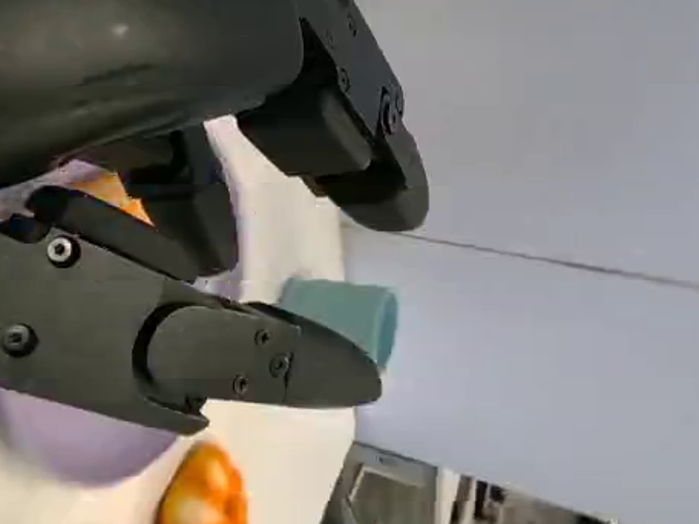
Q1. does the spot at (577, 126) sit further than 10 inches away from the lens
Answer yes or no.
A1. yes

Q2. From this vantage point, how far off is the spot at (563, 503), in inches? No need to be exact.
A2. 32 inches

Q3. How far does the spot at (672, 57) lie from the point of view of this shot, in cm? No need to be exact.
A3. 45 centimeters

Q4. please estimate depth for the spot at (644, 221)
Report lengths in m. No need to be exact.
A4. 0.54 meters

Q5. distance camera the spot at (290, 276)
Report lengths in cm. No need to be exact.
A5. 59 centimeters

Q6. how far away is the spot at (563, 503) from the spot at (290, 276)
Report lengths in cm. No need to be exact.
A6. 51 centimeters

